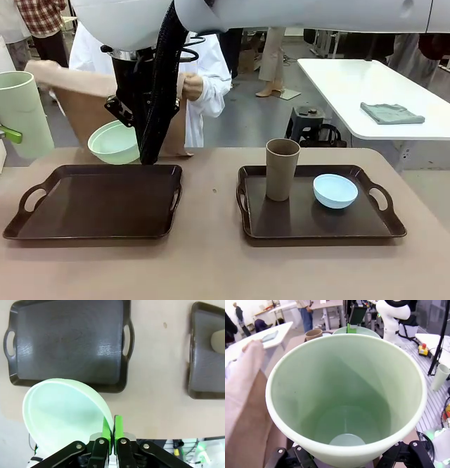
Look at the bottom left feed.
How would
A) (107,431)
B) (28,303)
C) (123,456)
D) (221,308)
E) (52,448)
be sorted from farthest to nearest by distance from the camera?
(28,303), (221,308), (52,448), (107,431), (123,456)

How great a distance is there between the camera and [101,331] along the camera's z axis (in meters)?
0.381

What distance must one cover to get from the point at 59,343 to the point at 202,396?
0.456 meters

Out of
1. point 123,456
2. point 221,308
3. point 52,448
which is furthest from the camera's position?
point 221,308

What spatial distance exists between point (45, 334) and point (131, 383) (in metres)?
0.297

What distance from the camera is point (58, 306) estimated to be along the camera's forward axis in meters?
0.371

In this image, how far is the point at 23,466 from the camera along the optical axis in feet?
5.574

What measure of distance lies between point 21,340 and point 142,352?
38.7 centimetres

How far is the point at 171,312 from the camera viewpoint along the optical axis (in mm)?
356

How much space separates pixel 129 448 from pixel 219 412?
0.485 metres

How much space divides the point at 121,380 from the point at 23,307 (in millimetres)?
402

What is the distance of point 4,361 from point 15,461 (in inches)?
84.01

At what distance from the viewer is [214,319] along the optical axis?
1.118 feet

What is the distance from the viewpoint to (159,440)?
1.956 feet

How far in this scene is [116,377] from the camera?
40.9 centimetres

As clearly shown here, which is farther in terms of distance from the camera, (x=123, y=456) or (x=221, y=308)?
(x=221, y=308)

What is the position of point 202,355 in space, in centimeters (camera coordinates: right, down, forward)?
(26.7, -8.5, 37.2)

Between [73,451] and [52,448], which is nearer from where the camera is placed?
[73,451]

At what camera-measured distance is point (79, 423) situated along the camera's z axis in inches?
6.99

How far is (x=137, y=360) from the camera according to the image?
0.397 meters

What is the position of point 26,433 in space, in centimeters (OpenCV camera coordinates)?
(-104.8, 60.1, 149.5)

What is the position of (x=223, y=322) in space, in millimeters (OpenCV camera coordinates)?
(353, -197, 338)

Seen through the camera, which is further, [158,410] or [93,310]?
[158,410]
